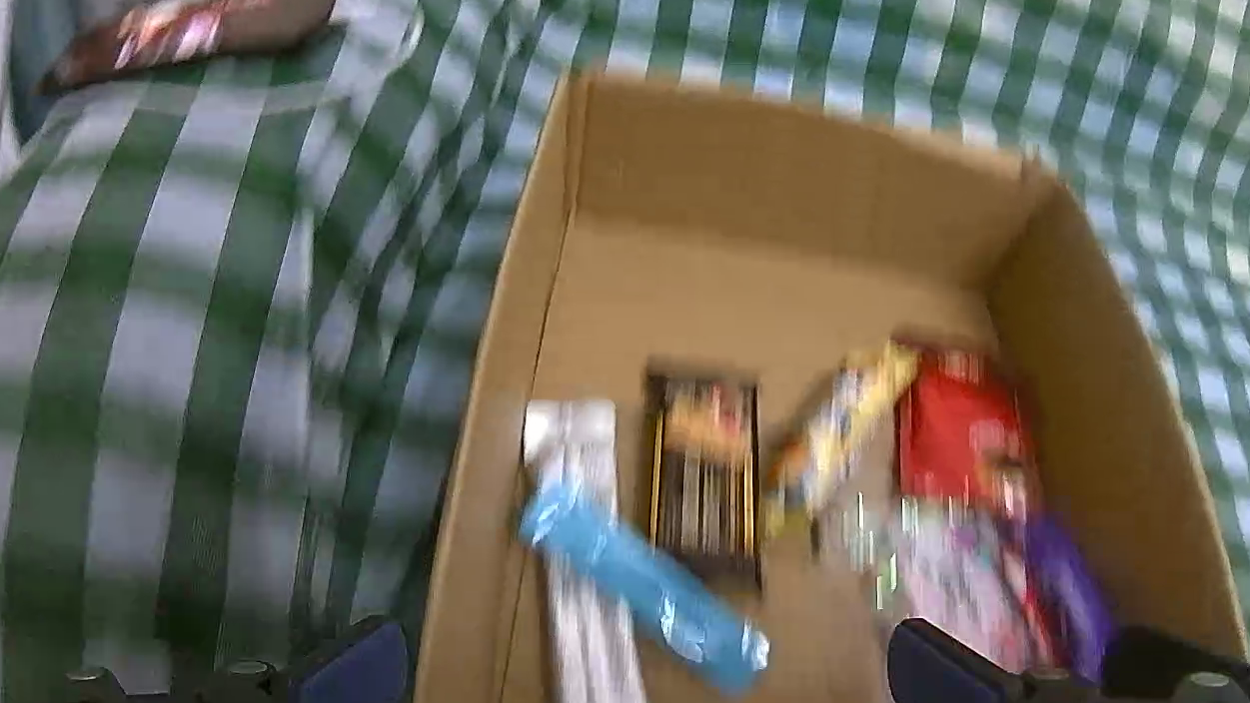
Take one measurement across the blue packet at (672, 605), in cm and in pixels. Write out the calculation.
Physical span ~ 11.4 cm
Endpoints: (532, 498), (759, 671)
Span in pixels = sqrt((759 - 532)**2 + (671 - 498)**2) = 285 px
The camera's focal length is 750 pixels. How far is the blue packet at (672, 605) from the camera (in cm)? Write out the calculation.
Distance = focal length * physical span / span in pixels = 750 * 11.4 / 285 = 30.0 cm
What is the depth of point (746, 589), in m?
0.305
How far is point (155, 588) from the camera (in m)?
0.196
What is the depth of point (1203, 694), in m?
0.077
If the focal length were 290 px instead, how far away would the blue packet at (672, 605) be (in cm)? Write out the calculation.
Distance = focal length * physical span / span in pixels = 290 * 11.4 / 285 = 11.6 cm
